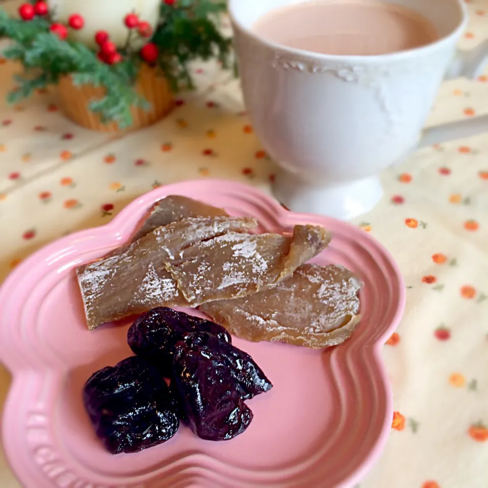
Please, the length of the mug pedestal foot at x=328, y=196?
5.2cm
Width of the dried prune at x=216, y=386 please.
3.3cm
please estimate depth for the mug pedestal foot at x=328, y=196
36.7cm
In this image, which is closer: the dried sweet potato slice at x=145, y=269 or the dried prune at x=216, y=386?
The dried prune
